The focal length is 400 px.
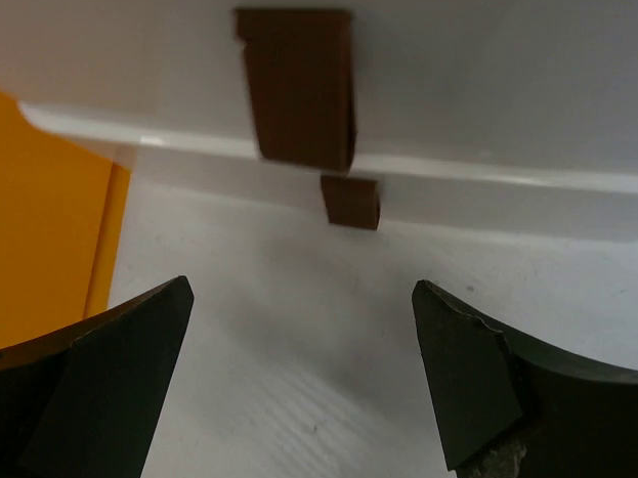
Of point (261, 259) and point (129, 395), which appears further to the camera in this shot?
point (261, 259)

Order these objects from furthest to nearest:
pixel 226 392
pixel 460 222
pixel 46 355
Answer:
pixel 226 392
pixel 460 222
pixel 46 355

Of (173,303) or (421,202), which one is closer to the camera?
(173,303)

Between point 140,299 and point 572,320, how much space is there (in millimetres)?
171

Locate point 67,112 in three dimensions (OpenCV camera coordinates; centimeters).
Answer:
(-9.1, -4.6, 14.5)

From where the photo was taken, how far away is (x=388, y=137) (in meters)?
0.113

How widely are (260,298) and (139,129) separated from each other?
95 mm

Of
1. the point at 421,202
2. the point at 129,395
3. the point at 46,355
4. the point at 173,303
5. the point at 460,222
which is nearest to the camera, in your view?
the point at 46,355

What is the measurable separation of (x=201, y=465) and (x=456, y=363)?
0.151m

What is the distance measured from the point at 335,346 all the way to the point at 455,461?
0.089 m

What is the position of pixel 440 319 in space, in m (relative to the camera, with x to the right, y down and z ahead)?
(0.036, 0.024, 0.118)

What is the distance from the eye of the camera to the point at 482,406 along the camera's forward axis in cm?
8.8

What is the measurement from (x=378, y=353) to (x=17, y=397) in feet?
0.477

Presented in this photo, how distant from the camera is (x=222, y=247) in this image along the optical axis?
0.683 ft

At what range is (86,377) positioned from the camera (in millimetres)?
83

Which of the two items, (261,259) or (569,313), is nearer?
(569,313)

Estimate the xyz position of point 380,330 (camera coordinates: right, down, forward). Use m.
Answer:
(0.029, 0.042, 0.186)

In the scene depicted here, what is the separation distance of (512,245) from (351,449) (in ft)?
0.387

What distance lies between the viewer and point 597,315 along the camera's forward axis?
16.9 cm

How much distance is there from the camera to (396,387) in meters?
0.181

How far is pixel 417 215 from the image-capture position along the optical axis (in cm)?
17.4

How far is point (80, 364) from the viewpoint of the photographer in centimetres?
8.1

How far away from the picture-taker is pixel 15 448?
0.212 ft
